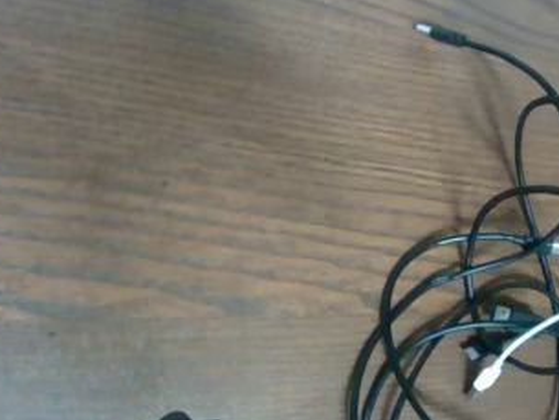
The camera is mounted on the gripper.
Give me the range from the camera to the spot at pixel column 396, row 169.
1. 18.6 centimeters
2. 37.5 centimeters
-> 2. 37.5 centimeters
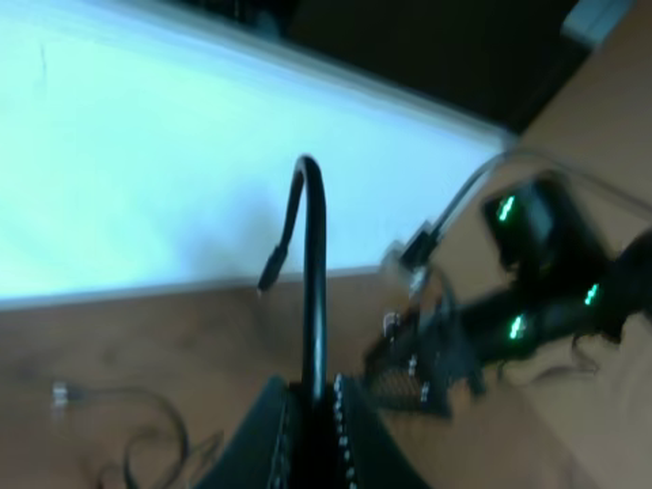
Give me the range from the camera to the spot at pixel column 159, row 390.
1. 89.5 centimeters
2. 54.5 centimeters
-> 2. 54.5 centimeters
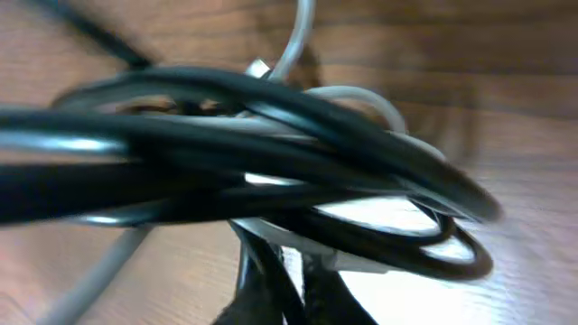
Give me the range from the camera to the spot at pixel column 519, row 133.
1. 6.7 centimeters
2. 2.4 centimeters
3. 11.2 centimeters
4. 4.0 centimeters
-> 3. 11.2 centimeters
